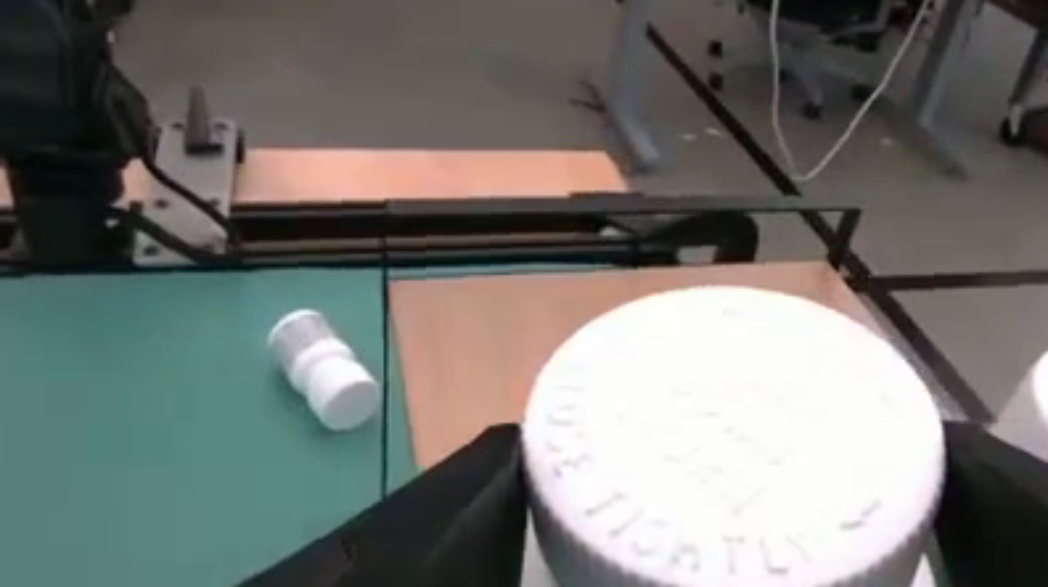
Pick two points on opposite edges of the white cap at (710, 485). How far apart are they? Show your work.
Physical span ≈ 4.5 cm
Opposite edges: (530, 485), (940, 485)
Apparent span = 940 - 530 = 410 px
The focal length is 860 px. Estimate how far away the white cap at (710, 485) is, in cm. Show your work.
Distance = focal length · physical span / apparent span = 860 · 4.5 / 410 = 9.4 cm
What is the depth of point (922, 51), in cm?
342.3
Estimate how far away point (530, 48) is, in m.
3.200
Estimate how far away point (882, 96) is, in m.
3.331
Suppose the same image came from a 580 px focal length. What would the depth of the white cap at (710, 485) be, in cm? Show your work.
Distance = focal length · physical span / apparent span = 580 · 4.5 / 410 = 6.4 cm
